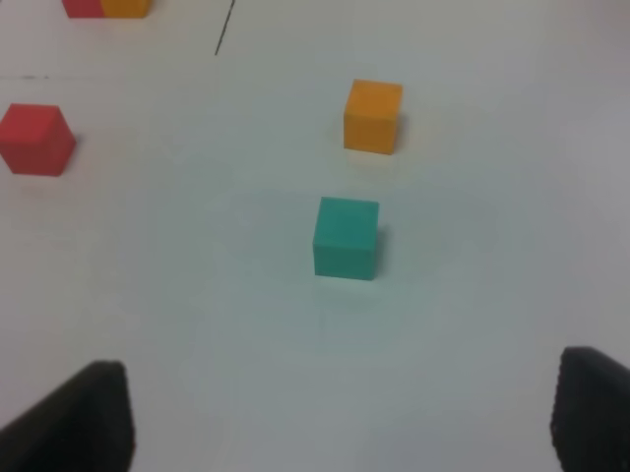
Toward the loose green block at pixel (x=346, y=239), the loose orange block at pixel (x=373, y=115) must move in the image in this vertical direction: down.
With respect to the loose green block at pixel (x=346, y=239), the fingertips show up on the left side of the frame.
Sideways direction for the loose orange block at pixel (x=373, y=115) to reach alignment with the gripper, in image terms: left.
